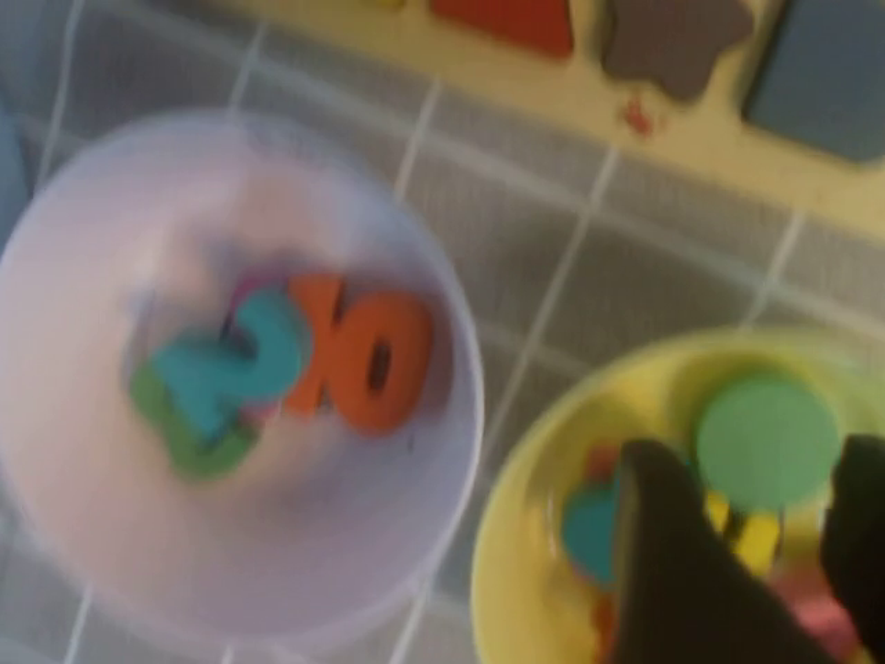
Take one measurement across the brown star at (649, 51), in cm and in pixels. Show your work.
True size ~ 2.9 cm
Opposite edges: (600, 51), (726, 51)
Size in the image = 726 - 600 = 126 px
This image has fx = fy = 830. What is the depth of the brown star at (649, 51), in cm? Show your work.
Depth = focal length * true size / size in the image = 830 * 2.9 / 126 = 19.1 cm
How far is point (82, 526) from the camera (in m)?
0.216
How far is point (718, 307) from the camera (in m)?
0.216
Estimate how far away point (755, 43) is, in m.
0.199
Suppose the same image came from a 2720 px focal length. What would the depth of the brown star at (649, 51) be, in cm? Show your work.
Depth = focal length * true size / size in the image = 2720 * 2.9 / 126 = 62.6 cm
